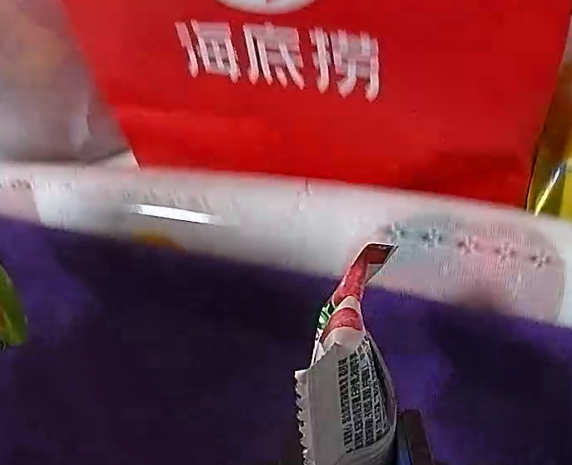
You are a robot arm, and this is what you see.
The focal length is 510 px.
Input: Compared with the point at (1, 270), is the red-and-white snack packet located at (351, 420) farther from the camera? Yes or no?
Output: no
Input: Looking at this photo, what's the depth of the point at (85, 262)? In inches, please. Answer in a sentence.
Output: In this image, the depth of the point at (85, 262) is roughly 9.2 inches.
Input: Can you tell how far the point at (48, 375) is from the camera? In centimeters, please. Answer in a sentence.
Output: The range from the camera to the point at (48, 375) is 21.9 centimeters.
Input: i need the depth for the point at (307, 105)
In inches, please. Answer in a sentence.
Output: The camera is separated from the point at (307, 105) by 8.4 inches.
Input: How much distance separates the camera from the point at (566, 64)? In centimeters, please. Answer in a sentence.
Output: Measured from the camera, the point at (566, 64) is 24.0 centimeters away.
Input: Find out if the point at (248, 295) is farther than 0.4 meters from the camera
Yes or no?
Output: no
